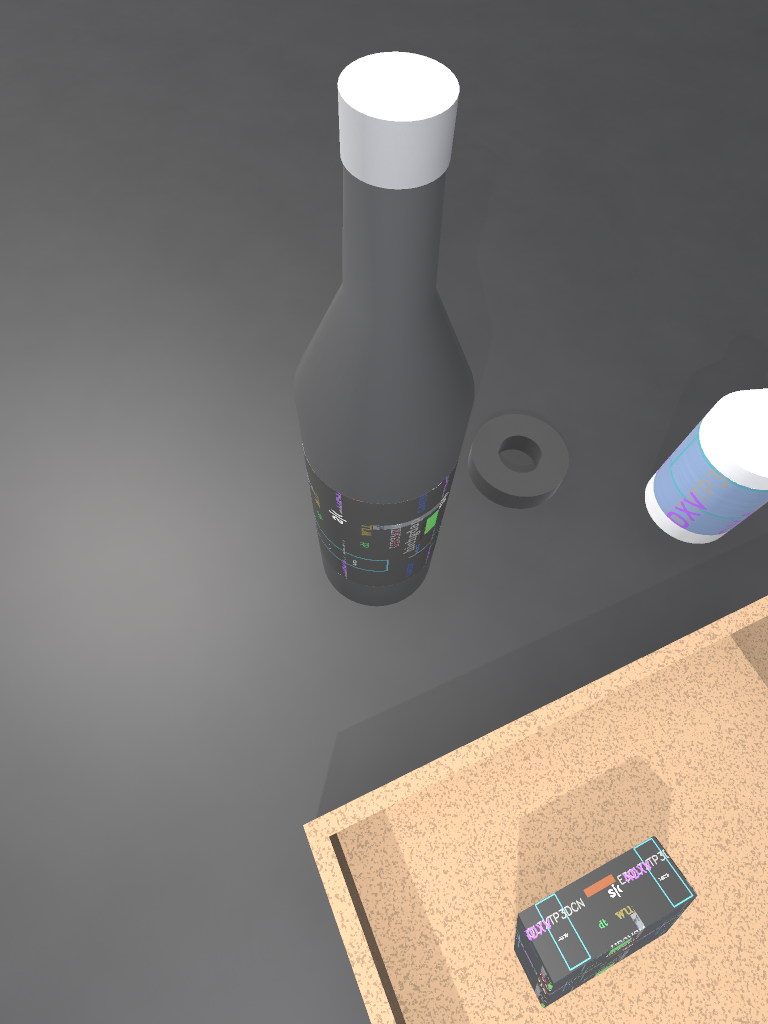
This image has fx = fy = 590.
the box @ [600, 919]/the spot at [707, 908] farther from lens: The spot at [707, 908].
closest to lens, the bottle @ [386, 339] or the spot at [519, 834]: The bottle @ [386, 339].
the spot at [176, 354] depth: 48.9 cm.
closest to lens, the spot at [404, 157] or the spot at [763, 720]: The spot at [404, 157].
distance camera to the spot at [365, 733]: 36.1 cm.
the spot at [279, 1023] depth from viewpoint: 29.9 cm.
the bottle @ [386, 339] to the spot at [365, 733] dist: 25.3 cm.
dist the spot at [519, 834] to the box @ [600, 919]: 7.9 cm.
